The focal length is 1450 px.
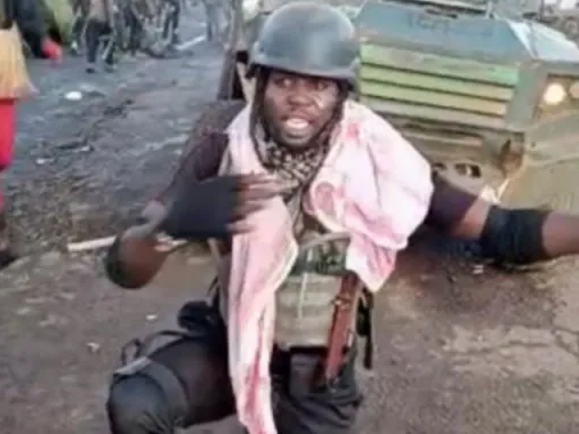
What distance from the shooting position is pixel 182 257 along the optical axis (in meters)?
6.97

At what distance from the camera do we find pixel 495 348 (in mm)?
5831

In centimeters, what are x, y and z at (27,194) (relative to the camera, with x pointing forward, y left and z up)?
(833, 150, 13)

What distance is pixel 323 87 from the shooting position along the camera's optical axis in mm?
3159

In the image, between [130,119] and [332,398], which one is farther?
[130,119]

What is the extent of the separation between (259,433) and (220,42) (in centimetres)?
1483

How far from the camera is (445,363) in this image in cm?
563

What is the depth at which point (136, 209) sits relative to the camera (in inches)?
311

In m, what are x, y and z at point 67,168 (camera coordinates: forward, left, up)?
(9.09, 1.38, 0.30)

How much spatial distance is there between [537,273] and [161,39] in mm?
10785

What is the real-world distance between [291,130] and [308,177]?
122 millimetres

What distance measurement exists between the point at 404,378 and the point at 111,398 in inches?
94.6

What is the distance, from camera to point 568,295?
670cm

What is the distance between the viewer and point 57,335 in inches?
228

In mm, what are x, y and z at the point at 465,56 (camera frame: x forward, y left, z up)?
(6400, -775, 707)

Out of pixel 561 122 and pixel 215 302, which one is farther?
pixel 561 122

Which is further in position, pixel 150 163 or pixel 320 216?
pixel 150 163

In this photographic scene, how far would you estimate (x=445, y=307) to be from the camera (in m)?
6.40

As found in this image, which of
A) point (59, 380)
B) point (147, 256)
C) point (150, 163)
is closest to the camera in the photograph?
point (147, 256)

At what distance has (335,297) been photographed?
327 centimetres

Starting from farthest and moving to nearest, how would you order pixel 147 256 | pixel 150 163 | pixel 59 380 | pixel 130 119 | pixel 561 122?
pixel 130 119 > pixel 150 163 > pixel 561 122 > pixel 59 380 > pixel 147 256

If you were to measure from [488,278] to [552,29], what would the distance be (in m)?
1.38

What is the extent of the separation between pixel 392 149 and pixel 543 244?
0.42 meters
